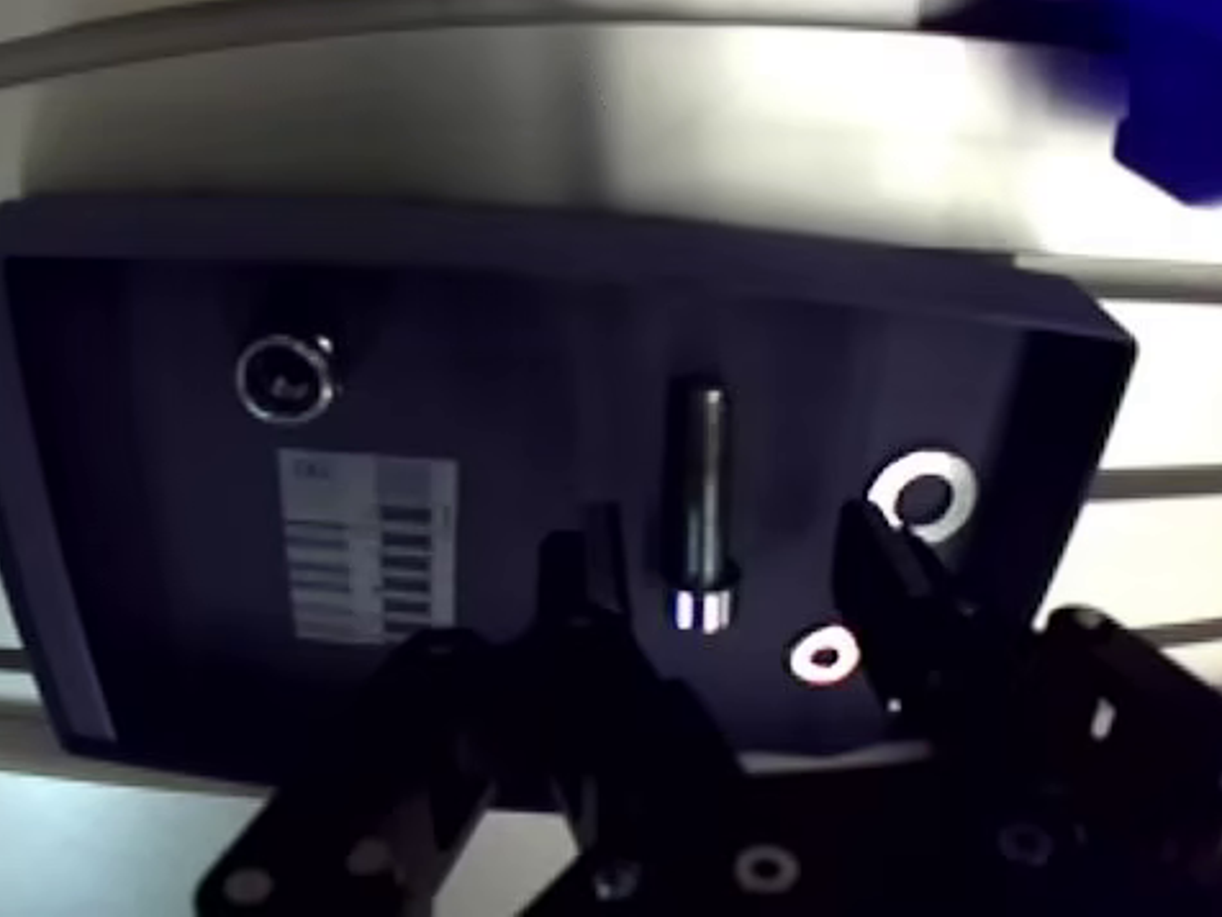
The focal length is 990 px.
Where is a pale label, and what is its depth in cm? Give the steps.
Location: (365, 548)
Edge pixels: (286, 546), (455, 551)
Apparent size = sqrt((455 - 286)**2 + (551 - 546)**2) = 169 px
Actual size ~ 3.6 cm
Depth = focal length * actual size / apparent size = 990 * 3.6 / 169 = 21.1 cm
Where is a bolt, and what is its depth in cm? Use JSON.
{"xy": [699, 491], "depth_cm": 18.1}
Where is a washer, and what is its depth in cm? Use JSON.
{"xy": [922, 494], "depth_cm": 19.2}
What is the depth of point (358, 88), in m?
0.160
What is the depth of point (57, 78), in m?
0.157
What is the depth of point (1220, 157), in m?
0.115
